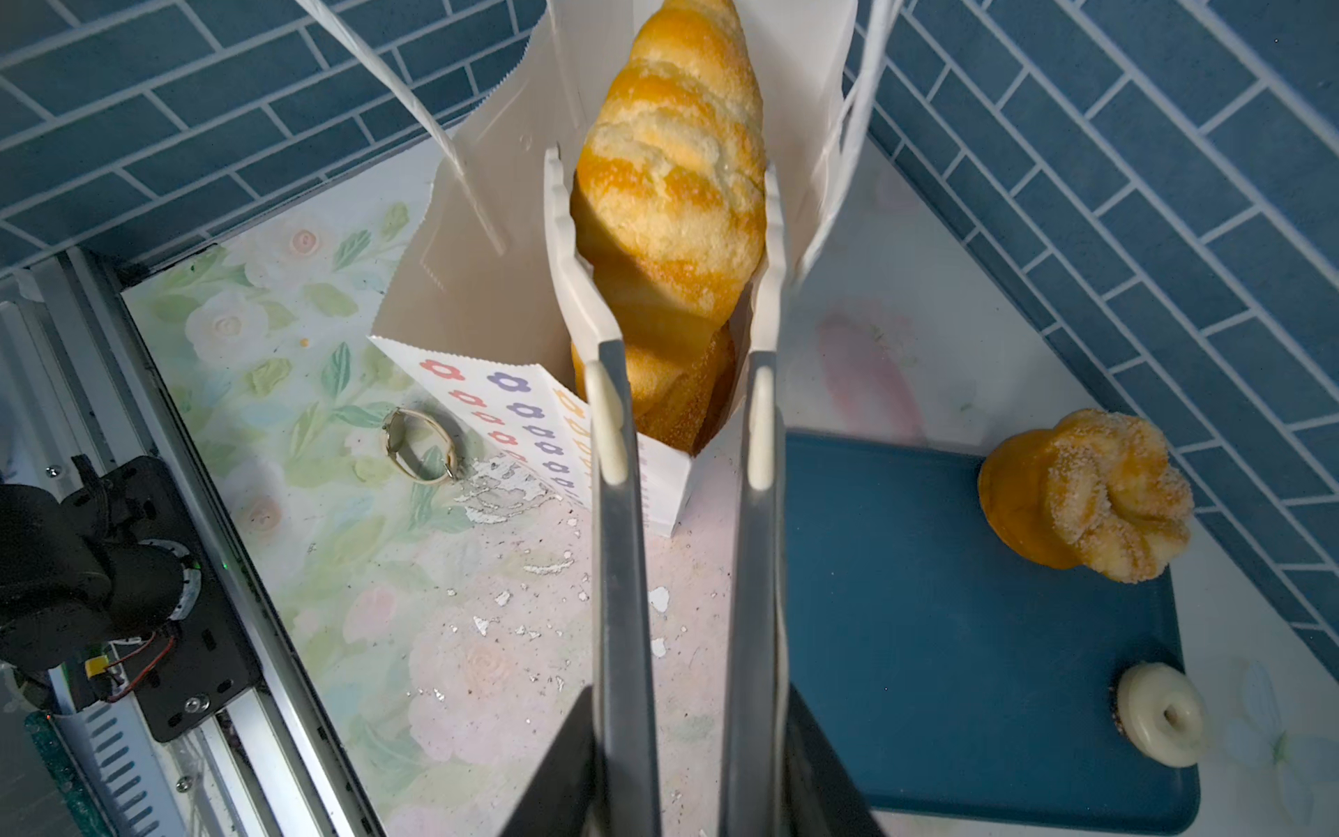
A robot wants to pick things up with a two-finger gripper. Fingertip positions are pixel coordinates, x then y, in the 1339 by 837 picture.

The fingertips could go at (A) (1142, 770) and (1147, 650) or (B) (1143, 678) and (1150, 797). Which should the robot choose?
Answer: A

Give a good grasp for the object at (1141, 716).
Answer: [[1143, 771], [1144, 649]]

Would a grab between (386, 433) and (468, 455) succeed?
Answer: Yes

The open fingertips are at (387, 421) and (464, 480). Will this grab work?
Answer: Yes

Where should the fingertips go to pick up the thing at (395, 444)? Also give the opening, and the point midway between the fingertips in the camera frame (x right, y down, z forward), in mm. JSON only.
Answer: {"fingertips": [[407, 484], [447, 411]], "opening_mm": 66, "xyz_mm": [-216, 7, 403]}

